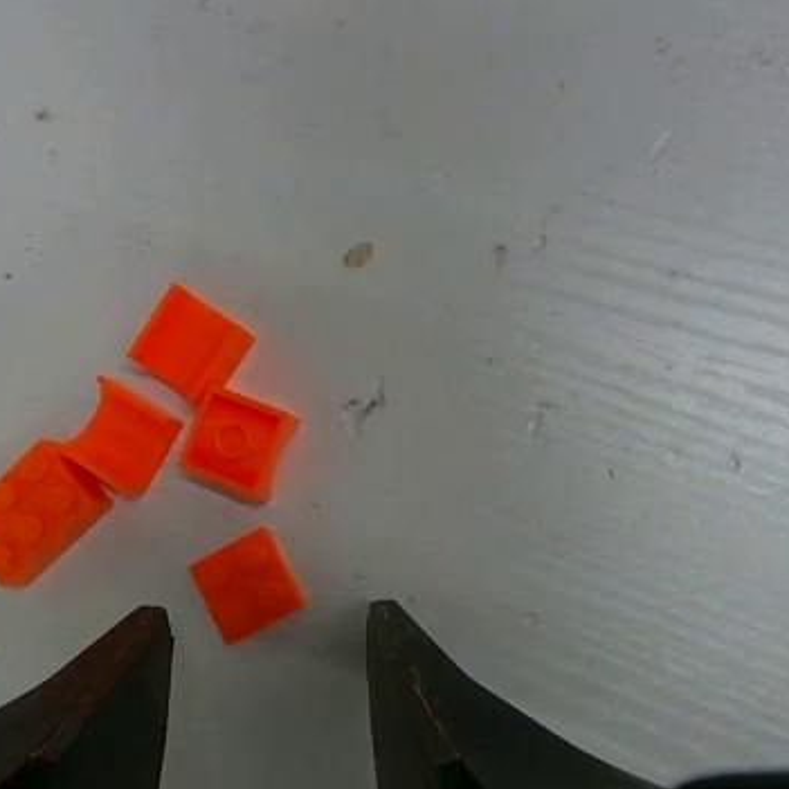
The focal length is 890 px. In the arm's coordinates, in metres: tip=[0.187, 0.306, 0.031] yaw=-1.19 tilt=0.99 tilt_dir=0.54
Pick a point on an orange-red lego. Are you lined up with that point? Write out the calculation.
Orange-red lego: at (246, 585)
Where the gripper would land if lowered vertically: (277, 621)
Error right in the image ≈ -0.006 m
Error up in the image ≈ 0.007 m
Image right, in the arm's axes = (cos(yaw), sin(yaw)) = (cos(-1.19), sin(-1.19)) = (0.372, -0.928)
Image up, in the arm's axes = (-sin(yaw), cos(yaw)) = (0.928, 0.372)
Move = error right × image right + error up × image up = -0.006 × (0.372, -0.928) + 0.007 × (0.928, 0.372) = (0.004, 0.008) m
Target = tip + move = (0.187, 0.306) + (0.004, 0.008) = (0.191, 0.314) m
Distance to move = √(0.004² + 0.008²) = 0.009 m
Lined up (within 0.02 m)? 0.009 < 0.02, so yes
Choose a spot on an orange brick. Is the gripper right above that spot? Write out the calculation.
Orange brick: at (127, 443)
Where the gripper would land if lowered vertically: (277, 621)
Error right in the image ≈ -0.028 m
Error up in the image ≈ 0.033 m
Image right, in the arm's axes = (cos(yaw), sin(yaw)) = (cos(-1.19), sin(-1.19)) = (0.372, -0.928)
Image up, in the arm's axes = (-sin(yaw), cos(yaw)) = (0.928, 0.372)
Move = error right × image right + error up × image up = -0.028 × (0.372, -0.928) + 0.033 × (0.928, 0.372) = (0.020, 0.038) m
Target = tip + move = (0.187, 0.306) + (0.020, 0.038) = (0.207, 0.344) m
Distance to move = √(0.020² + 0.038²) = 0.043 m
Lined up (within 0.02 m)? 0.043 ≥ 0.02, so no
